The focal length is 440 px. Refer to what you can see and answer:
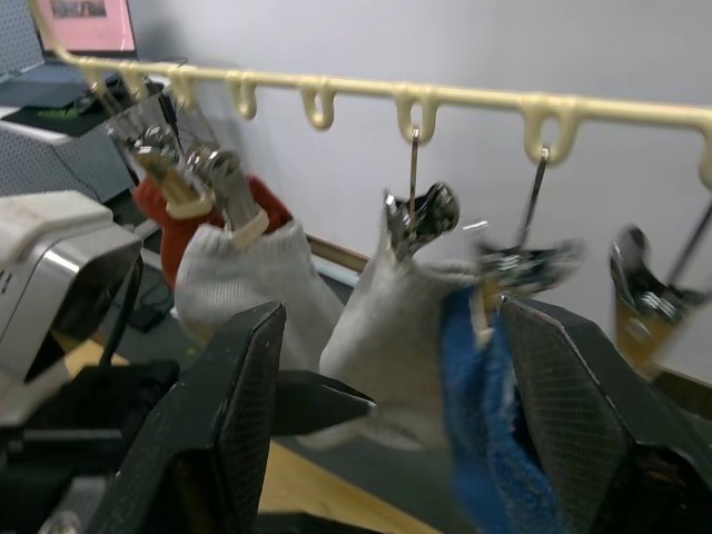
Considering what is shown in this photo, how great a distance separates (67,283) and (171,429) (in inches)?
3.22

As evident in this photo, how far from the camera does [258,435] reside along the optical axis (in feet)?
0.25

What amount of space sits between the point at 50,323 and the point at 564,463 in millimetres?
134

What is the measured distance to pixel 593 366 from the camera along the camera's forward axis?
7.0 cm

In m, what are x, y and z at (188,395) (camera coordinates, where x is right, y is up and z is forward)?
(-0.026, -0.020, 0.067)

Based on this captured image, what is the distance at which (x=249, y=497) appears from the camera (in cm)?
7.1

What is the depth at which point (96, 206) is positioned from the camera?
0.14 meters

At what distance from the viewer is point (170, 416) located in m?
0.06

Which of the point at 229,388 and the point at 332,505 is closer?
the point at 229,388

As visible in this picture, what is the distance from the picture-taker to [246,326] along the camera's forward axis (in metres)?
0.08

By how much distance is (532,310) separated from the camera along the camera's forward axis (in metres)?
0.09

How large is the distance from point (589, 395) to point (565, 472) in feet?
0.05

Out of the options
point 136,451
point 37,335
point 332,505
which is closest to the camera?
point 136,451

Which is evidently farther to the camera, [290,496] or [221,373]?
[290,496]

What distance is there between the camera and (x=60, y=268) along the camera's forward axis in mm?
120

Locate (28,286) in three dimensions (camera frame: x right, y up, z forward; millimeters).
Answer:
(-92, -6, 120)

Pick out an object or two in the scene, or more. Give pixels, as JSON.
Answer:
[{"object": "blue sock", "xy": [478, 378]}, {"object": "spare metal clip", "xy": [651, 289]}]
